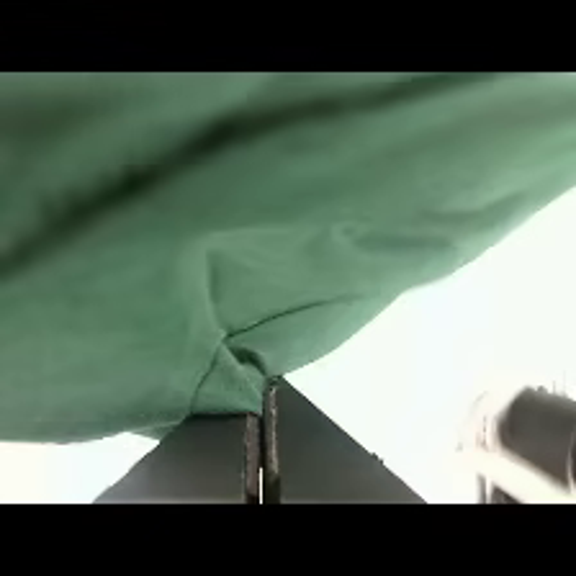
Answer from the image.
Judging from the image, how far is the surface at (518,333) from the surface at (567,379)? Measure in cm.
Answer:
17.9 cm
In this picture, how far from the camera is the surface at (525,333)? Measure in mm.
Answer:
674 mm
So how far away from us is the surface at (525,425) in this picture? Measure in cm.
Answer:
62.9 cm
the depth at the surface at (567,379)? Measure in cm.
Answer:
78.3 cm
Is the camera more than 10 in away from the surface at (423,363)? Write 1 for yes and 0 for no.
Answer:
1
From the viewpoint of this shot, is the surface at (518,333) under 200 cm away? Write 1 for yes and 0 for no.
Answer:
1
